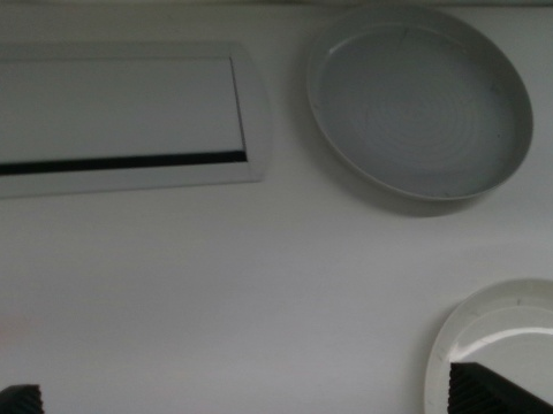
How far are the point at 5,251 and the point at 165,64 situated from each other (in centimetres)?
19.1

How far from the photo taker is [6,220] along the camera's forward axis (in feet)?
1.21

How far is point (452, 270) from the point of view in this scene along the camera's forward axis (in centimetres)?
37.6

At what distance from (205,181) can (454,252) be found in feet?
0.63

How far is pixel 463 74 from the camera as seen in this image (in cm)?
45.2

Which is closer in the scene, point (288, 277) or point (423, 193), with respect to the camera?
point (288, 277)

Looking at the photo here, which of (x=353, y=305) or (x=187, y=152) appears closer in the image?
(x=353, y=305)

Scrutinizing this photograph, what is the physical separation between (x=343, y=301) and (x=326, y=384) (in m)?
0.06

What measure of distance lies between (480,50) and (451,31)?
0.03 meters

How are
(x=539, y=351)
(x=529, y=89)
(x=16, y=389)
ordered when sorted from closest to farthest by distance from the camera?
(x=16, y=389), (x=539, y=351), (x=529, y=89)

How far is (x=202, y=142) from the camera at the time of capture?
1.337ft

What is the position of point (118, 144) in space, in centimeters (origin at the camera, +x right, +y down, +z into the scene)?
(-12.1, -4.8, 40.1)

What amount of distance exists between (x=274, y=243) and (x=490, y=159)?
18.9 centimetres

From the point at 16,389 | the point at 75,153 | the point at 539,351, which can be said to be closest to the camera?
the point at 16,389

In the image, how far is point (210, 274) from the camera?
36.2 centimetres

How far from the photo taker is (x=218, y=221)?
1.252 feet

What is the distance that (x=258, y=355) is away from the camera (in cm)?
34.0

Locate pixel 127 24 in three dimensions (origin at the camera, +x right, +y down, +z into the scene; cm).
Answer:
(-12.3, -15.1, 43.3)

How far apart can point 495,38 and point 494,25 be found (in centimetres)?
1.1

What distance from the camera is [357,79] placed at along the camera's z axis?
1.448 ft

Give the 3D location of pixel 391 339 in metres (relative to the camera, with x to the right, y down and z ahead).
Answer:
(0.077, 0.090, 0.350)

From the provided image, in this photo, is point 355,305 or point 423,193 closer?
point 355,305

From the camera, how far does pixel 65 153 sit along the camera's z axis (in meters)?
0.39
